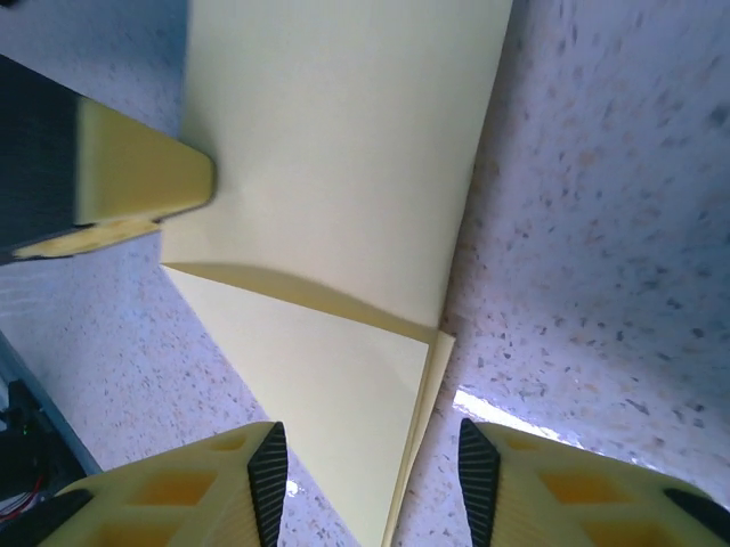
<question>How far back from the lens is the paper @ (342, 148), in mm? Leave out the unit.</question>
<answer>136</answer>
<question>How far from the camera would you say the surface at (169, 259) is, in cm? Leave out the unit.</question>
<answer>15.2</answer>
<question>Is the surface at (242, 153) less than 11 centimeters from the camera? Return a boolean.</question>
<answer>false</answer>
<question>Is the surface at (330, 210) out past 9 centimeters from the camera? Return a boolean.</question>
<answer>true</answer>
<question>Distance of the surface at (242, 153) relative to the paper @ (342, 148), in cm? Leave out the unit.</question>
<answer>3.4</answer>
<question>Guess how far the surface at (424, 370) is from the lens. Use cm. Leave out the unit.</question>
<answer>14.1</answer>
